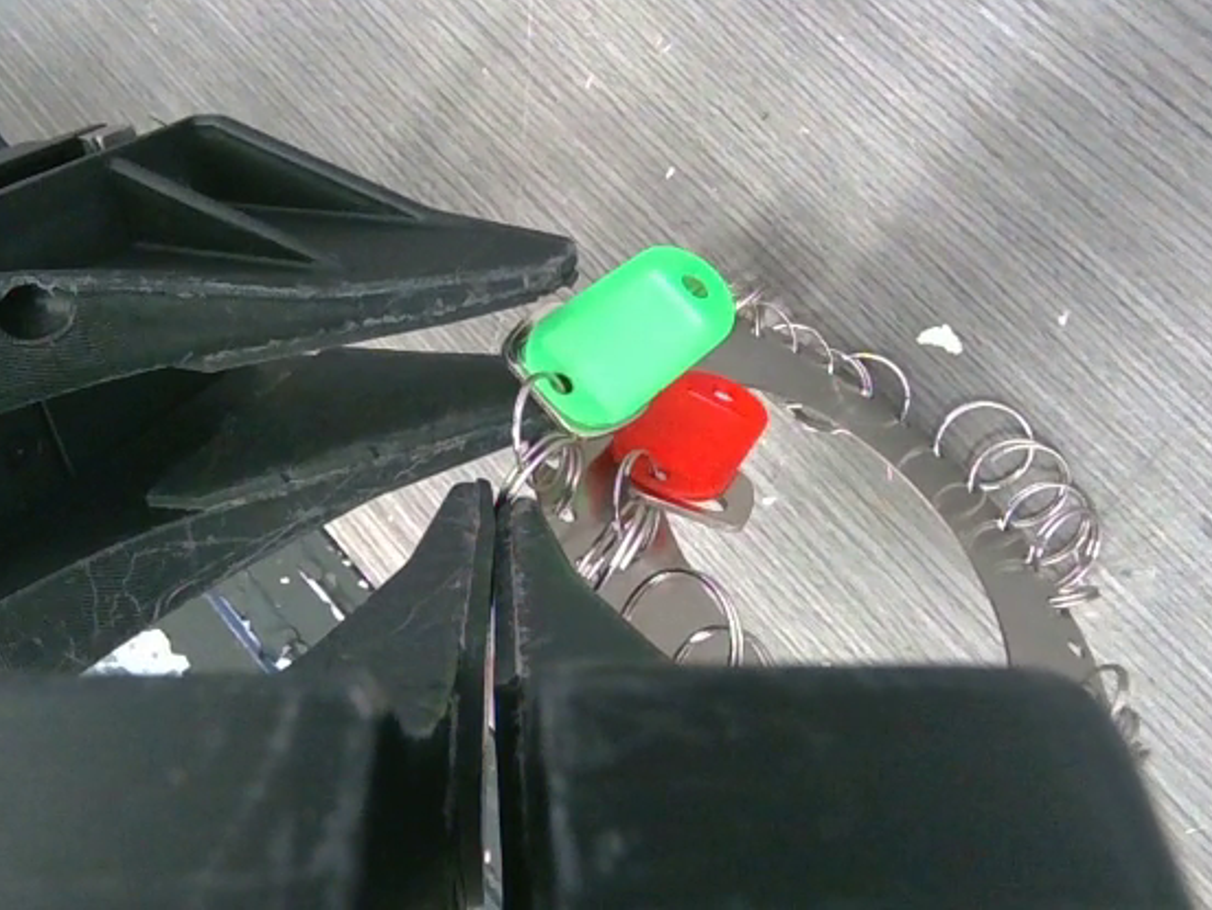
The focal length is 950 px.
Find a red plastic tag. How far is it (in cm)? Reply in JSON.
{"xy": [698, 428], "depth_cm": 18.4}
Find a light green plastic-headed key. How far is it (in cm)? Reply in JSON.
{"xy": [638, 327], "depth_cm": 16.1}
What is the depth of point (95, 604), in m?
0.146
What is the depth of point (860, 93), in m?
0.234
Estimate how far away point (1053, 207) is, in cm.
22.1
